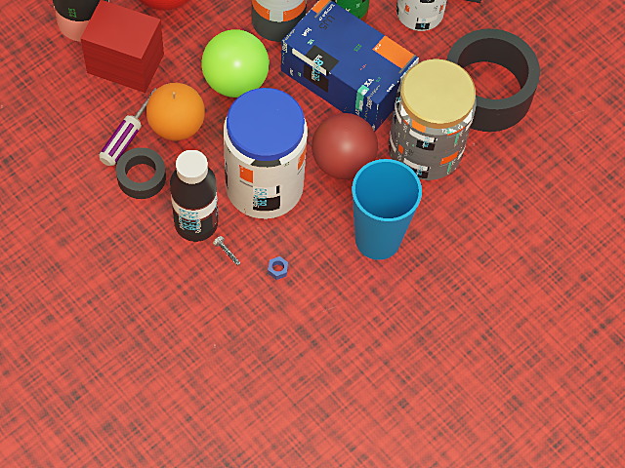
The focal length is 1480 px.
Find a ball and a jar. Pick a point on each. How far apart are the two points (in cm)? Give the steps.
Ball: at (344, 145), depth ≈ 150.2 cm
Jar: at (265, 152), depth ≈ 141.1 cm
Offset across the image ≈ 7.8 cm
Depth offset = 150.2 - 141.1 = 9.1 cm
Total distance = sqrt(offset across the image^2 + depth offset^2) = sqrt(7.8^2 + 9.1^2) = 12.0 cm
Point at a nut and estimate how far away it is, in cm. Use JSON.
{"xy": [277, 262], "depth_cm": 151.0}
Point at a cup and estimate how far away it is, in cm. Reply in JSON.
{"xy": [384, 199], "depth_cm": 150.1}
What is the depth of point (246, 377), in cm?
146.1
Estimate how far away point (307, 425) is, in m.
1.442
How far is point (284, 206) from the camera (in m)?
1.516
